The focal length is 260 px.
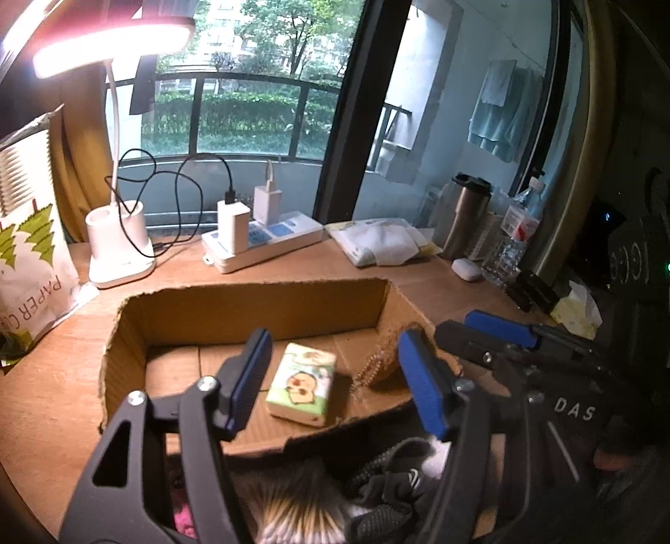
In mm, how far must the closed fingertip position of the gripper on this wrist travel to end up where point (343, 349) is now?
137

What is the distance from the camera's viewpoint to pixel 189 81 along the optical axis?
32.1 cm

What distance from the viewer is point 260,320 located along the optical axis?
231 mm

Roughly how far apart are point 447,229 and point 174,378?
49.3 cm

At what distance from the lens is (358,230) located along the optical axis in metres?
0.434

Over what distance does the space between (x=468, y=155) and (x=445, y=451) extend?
2134 millimetres

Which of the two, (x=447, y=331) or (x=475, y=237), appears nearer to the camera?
(x=447, y=331)

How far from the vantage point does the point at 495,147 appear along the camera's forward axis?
134.8 centimetres

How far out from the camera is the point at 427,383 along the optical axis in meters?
0.082

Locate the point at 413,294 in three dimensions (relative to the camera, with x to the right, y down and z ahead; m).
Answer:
(0.121, 0.037, 0.368)

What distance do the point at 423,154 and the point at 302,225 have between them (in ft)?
6.850

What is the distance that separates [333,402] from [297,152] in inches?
19.19

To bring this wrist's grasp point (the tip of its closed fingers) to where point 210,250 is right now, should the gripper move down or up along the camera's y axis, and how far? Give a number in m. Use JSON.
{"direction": "up", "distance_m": 0.061}

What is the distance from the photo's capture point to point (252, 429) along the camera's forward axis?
0.167 m

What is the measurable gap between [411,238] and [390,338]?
0.271 metres

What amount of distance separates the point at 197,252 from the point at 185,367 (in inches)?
7.71

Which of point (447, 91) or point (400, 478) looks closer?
point (400, 478)

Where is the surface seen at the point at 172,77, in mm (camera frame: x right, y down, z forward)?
(-293, -352, 299)

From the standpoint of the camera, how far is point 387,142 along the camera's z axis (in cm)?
202.3

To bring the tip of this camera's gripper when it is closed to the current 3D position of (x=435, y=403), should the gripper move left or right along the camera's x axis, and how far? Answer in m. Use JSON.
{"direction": "right", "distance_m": 0.035}

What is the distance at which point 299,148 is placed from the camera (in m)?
0.507

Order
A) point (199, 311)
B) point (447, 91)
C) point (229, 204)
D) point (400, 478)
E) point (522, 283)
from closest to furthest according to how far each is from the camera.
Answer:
point (400, 478)
point (199, 311)
point (229, 204)
point (522, 283)
point (447, 91)

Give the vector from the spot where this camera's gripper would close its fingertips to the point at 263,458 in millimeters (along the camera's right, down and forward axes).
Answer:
(-45, 91, 1)

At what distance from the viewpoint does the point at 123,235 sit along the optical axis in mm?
249

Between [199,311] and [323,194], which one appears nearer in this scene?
[199,311]

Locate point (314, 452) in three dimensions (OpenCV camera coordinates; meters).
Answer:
(-0.012, 0.129, 0.147)

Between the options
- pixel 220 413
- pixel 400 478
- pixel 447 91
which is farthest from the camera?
pixel 447 91
